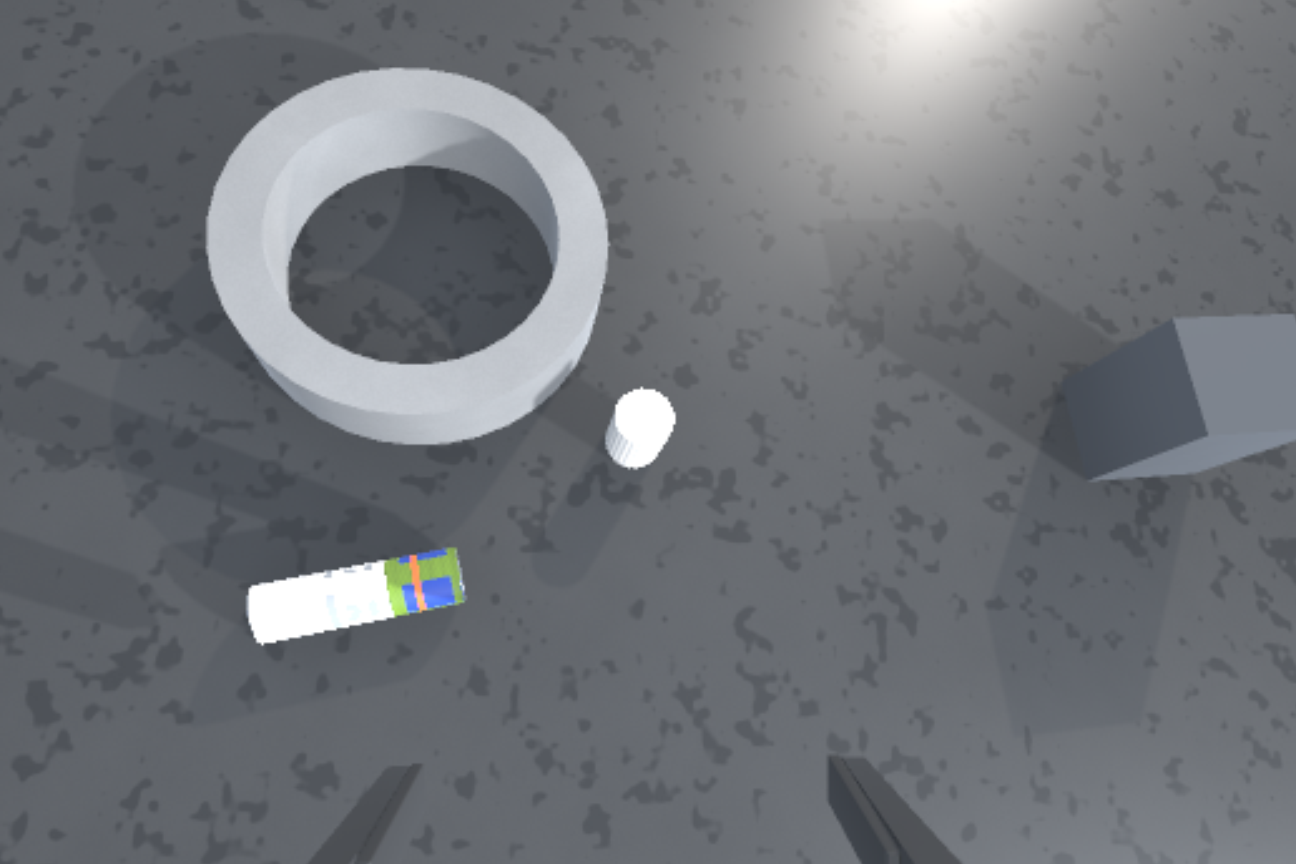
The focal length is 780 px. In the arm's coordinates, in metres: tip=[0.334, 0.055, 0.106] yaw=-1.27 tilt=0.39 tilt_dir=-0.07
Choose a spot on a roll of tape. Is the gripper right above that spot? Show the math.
Roll of tape: pixel (372, 141)
Going straight down, the gripper lands at: (600, 764)
Gap right in the image ≈ -0.063 m
Gap up in the image ≈ 0.171 m
Image right, in the arm's axes = (cos(yaw), sin(yaw)) = (cos(-1.27), sin(-1.27)) = (0.296, -0.955)
Image up, in the arm's axes = (-sin(yaw), cos(yaw)) = (0.955, 0.296)
Move = gap right · image right + gap up · image up = -0.063 · (0.296, -0.955) + 0.171 · (0.955, 0.296) = (0.145, 0.111) m
New position = tip + move = (0.334, 0.055) + (0.145, 0.111) = (0.479, 0.166) m
Length of the move = √(0.145² + 0.111²) = 0.183 m
Lined up (within 0.02 m)? 0.183 ≥ 0.02, so no
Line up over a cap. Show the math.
Cap: pixel (639, 428)
Going straight down, the gripper lands at: (600, 764)
Gap right in the image ≈ 0.009 m
Gap up in the image ≈ 0.084 m
Image right, in the arm's axes = (cos(yaw), sin(yaw)) = (cos(-1.27), sin(-1.27)) = (0.296, -0.955)
Image up, in the arm's axes = (-sin(yaw), cos(yaw)) = (0.955, 0.296)
Move = gap right · image right + gap up · image up = 0.009 · (0.296, -0.955) + 0.084 · (0.955, 0.296) = (0.083, 0.016) m
New position = tip + move = (0.334, 0.055) + (0.083, 0.016) = (0.417, 0.071) m
Length of the move = √(0.083² + 0.016²) = 0.085 m
Lined up before moving (within 0.02 m)? 0.085 ≥ 0.02, so no
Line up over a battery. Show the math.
Battery: pixel (355, 596)
Going straight down, the gripper lands at: (600, 764)
Gap right in the image ≈ -0.060 m
Gap up in the image ≈ 0.042 m
Image right, in the arm's axes = (cos(yaw), sin(yaw)) = (cos(-1.27), sin(-1.27)) = (0.296, -0.955)
Image up, in the arm's axes = (-sin(yaw), cos(yaw)) = (0.955, 0.296)
Move = gap right · image right + gap up · image up = -0.060 · (0.296, -0.955) + 0.042 · (0.955, 0.296) = (0.022, 0.070) m
New position = tip + move = (0.334, 0.055) + (0.022, 0.070) = (0.356, 0.125) m
Length of the move = √(0.022² + 0.070²) = 0.073 m
Lined up before moving (within 0.02 m)? 0.073 ≥ 0.02, so no
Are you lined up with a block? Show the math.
Block: pixel (1194, 398)
Going straight down, the gripper lands at: (600, 764)
Gap right in the image ≈ 0.152 m
Gap up in the image ≈ 0.088 m
Image right, in the arm's axes = (cos(yaw), sin(yaw)) = (cos(-1.27), sin(-1.27)) = (0.296, -0.955)
Image up, in the arm's axes = (-sin(yaw), cos(yaw)) = (0.955, 0.296)
Move = gap right · image right + gap up · image up = 0.152 · (0.296, -0.955) + 0.088 · (0.955, 0.296) = (0.129, -0.119) m
New position = tip + move = (0.334, 0.055) + (0.129, -0.119) = (0.463, -0.064) m
Length of the move = √(0.129² + (-0.119)²) = 0.176 m
Lined up (within 0.02 m)? 0.176 ≥ 0.02, so no
